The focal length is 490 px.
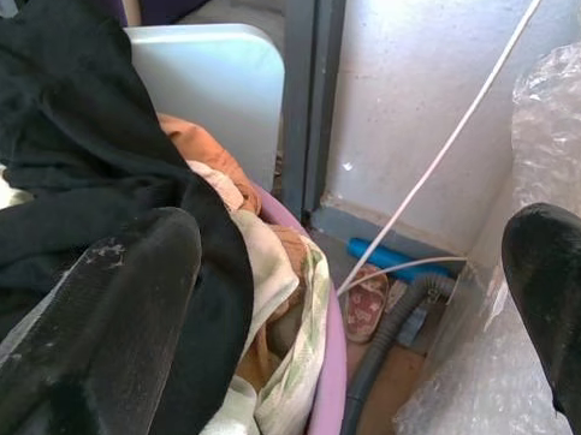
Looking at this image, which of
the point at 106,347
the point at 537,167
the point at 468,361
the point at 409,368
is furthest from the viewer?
the point at 409,368

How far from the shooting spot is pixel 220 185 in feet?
0.946

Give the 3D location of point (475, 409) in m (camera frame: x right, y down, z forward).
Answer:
(0.101, 0.105, 0.260)

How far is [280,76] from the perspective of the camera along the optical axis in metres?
0.406

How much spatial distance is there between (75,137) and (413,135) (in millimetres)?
644

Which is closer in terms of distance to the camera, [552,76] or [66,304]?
[66,304]

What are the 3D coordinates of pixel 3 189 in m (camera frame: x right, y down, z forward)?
(-0.159, -0.016, 0.279)

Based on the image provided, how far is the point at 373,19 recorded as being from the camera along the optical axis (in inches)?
28.57

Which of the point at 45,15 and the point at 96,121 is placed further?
the point at 45,15

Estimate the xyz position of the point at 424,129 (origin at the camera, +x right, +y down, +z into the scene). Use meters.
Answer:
(0.226, -0.150, 0.806)

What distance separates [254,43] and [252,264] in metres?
0.216

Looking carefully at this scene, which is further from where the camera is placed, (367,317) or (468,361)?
(367,317)

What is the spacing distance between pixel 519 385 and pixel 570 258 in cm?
17.3

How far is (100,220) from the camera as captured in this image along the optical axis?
23.1cm

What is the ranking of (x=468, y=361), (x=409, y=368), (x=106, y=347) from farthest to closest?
(x=409, y=368) → (x=468, y=361) → (x=106, y=347)

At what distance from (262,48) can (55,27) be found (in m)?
0.145

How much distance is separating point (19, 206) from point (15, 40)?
15.0 centimetres

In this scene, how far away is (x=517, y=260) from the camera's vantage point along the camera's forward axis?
3.79 inches

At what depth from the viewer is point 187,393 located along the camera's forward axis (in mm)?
180

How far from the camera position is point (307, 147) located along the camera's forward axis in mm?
876

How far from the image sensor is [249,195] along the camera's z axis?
306mm

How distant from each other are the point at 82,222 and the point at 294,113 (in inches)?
25.23

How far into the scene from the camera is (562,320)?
7.8cm
